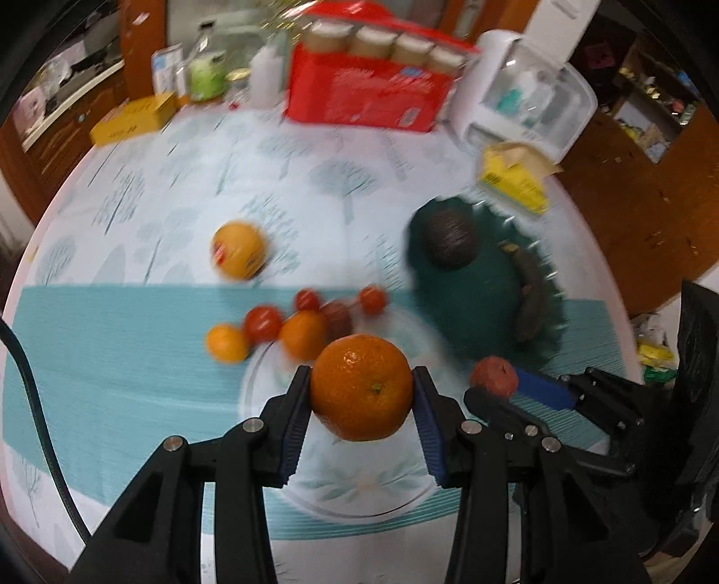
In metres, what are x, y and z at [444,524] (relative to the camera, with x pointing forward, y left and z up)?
(0.178, -0.076, -0.196)

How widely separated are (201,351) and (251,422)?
160 mm

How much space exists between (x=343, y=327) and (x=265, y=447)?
0.499ft

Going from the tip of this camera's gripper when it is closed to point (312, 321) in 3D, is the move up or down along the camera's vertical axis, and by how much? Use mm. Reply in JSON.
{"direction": "up", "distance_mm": 22}

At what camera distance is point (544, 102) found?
36.7 cm

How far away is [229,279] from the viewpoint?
24.0 centimetres

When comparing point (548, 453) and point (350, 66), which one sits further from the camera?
point (350, 66)

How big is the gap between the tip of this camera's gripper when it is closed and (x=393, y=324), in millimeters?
131

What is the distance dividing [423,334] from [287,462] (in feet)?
0.671

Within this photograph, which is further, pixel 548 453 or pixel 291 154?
pixel 291 154

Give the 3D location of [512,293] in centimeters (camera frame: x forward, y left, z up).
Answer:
(29.9, -18.8, 1.3)

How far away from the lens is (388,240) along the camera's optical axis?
30.0cm

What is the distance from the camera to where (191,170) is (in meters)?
0.294

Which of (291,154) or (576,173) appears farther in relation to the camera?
(576,173)

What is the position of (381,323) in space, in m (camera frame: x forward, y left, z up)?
(0.253, -0.021, -0.018)

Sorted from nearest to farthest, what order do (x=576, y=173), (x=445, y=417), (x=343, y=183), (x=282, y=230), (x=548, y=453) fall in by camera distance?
1. (x=548, y=453)
2. (x=445, y=417)
3. (x=282, y=230)
4. (x=343, y=183)
5. (x=576, y=173)

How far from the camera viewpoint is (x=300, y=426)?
0.301 feet

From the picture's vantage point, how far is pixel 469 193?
38.4cm

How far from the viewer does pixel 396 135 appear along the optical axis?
0.421 meters

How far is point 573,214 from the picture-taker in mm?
479

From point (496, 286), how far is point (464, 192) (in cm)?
17.6

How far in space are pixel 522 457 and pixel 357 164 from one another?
0.384 meters

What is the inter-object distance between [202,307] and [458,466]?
0.235 metres

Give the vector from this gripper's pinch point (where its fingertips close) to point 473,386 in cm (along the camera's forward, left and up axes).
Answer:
(1.1, -6.6, -1.2)

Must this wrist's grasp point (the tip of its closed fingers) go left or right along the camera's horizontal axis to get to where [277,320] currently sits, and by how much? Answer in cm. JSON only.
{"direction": "left", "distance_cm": 6.2}

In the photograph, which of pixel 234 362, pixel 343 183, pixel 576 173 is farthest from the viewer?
pixel 576 173

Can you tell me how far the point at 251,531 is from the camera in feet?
0.133
